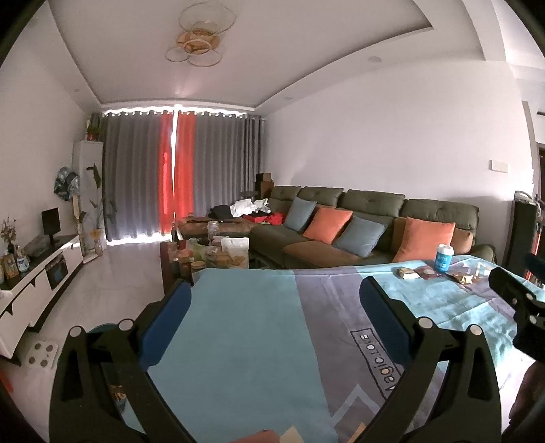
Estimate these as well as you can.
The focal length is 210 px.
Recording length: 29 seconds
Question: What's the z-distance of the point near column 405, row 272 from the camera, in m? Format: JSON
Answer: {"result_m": 0.46}

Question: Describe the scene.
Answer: A living room with pale walls and a high ceiling is seen over a table with a striped, glossy surface. Behind it is a long dark sofa with cushions, and grey and red curtains hang at the far end. A white cabinet stands on the left, and dark gripper parts show at the bottom and right edges.

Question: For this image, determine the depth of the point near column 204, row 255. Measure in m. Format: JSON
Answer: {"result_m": 1.21}

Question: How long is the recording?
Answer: 29 seconds.

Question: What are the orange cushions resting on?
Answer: The dark sofa.

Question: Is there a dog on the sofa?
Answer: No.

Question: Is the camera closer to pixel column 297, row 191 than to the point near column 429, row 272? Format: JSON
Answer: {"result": false}

